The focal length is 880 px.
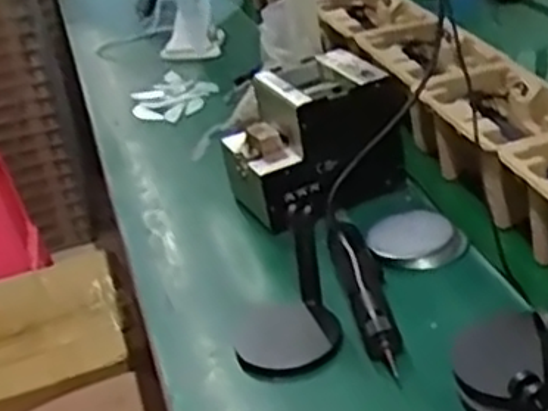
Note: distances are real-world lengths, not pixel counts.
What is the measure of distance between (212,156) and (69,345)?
1.602 feet

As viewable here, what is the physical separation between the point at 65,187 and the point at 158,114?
122.8cm

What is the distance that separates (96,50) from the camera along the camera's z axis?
176.9cm

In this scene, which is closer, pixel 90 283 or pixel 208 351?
pixel 208 351

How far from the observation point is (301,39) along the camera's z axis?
1.348 metres

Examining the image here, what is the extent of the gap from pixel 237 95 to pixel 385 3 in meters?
0.293

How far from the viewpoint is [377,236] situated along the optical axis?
950 mm

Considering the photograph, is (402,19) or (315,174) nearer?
(315,174)

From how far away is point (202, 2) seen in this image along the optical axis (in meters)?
1.671

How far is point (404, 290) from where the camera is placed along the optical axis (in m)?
0.890

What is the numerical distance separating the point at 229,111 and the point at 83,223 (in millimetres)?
1349

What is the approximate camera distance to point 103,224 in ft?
8.518

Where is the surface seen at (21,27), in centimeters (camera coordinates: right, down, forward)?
(-68.9, -48.9, 255.7)

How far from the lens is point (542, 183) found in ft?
2.802

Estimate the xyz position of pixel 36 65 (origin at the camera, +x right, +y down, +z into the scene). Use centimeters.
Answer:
(-65.5, -38.7, 257.3)

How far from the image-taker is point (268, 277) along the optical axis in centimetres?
102.1

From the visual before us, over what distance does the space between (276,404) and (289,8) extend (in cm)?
71.4

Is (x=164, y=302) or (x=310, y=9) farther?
(x=310, y=9)

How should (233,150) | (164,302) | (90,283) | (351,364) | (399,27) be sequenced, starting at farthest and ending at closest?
(90,283), (399,27), (233,150), (164,302), (351,364)

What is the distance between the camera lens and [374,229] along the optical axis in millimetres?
968

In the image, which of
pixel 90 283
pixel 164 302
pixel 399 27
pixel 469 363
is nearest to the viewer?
pixel 469 363

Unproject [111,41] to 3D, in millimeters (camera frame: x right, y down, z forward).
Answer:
(-306, -310, 1746)

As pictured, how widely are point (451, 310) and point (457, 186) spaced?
0.306m
